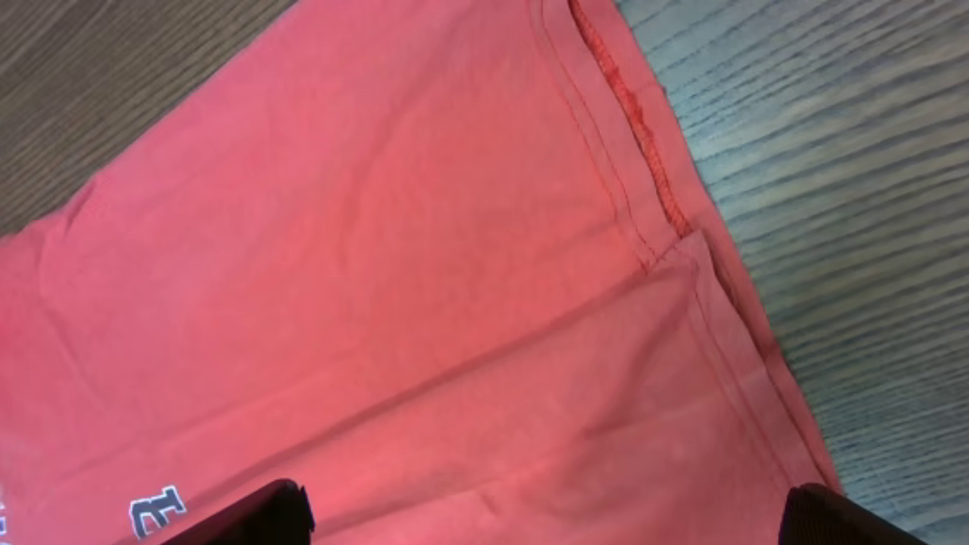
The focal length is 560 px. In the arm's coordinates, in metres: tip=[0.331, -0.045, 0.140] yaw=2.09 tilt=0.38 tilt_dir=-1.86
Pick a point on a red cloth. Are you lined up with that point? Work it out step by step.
Red cloth: pixel (383, 293)
Where the gripper would land: (640, 337)
Gap right in the image ≈ -0.124 m
Gap up in the image ≈ 0.015 m
Image right, in the arm's axes = (cos(yaw), sin(yaw)) = (cos(2.09), sin(2.09)) = (-0.496, 0.868)
Image up, in the arm's axes = (-sin(yaw), cos(yaw)) = (-0.868, -0.496)
Move = gap right * image right + gap up * image up = -0.124 * (-0.496, 0.868) + 0.015 * (-0.868, -0.496) = (0.048, -0.115) m
New position = tip + move = (0.331, -0.045) + (0.048, -0.115) = (0.379, -0.160) m
Length of the move = sqrt(0.048^2 + (-0.115)^2) = 0.125 m
Lined up (within 0.02 m)? 0.125 >= 0.02, so no
